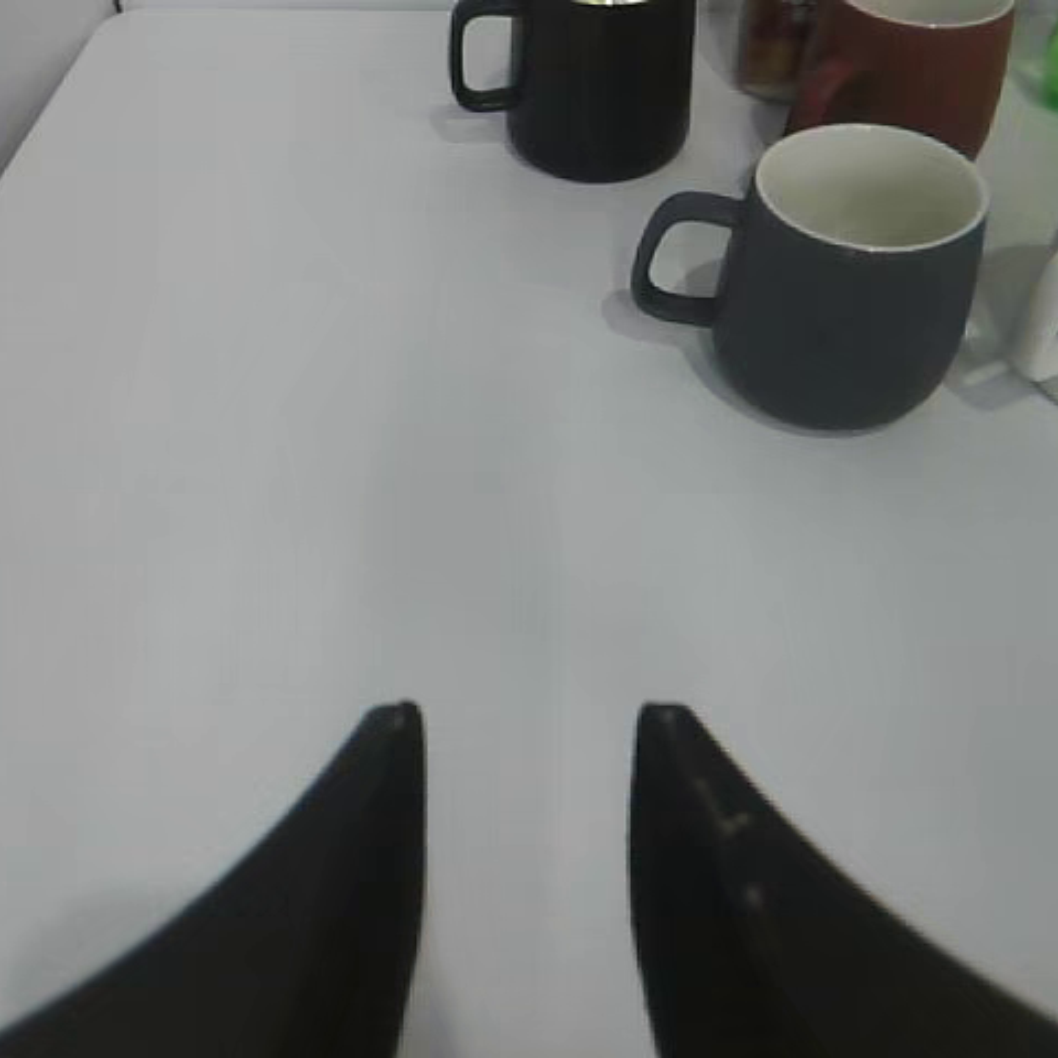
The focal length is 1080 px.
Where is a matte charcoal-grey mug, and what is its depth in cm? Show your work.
Location: (840, 307)
Opposite edges: (645, 233), (970, 302)
Span in pixels = √((970 − 645)² + (302 − 233)²) = 332 px
Physical span ≈ 11.8 cm
Depth = focal length × physical span ÷ span in pixels = 1080 × 11.8 ÷ 332 = 38.4 cm
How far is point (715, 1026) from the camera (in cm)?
7.9
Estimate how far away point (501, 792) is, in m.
0.308
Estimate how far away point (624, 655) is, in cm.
33.8
